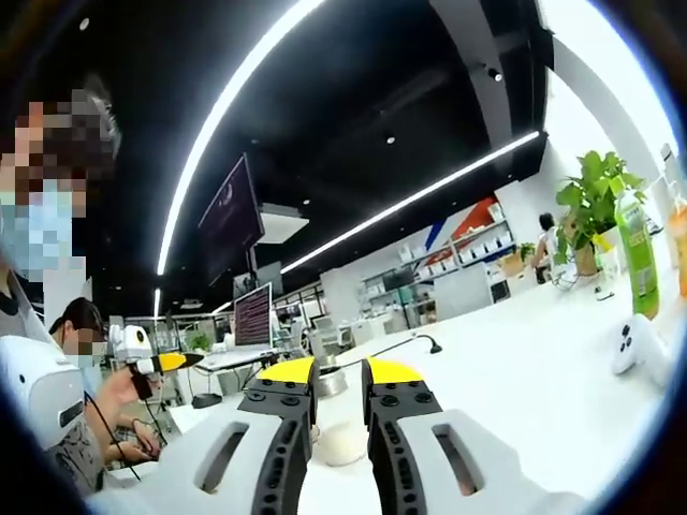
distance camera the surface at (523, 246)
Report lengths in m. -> Approx. 2.28 meters
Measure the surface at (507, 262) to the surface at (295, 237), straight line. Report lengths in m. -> Approx. 3.93 meters
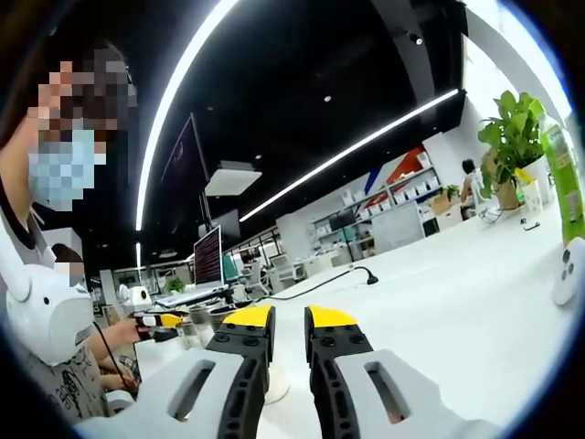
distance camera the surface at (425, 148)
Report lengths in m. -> Approx. 3.94 meters
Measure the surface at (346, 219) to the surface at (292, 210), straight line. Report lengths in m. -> Approx. 2.10 meters
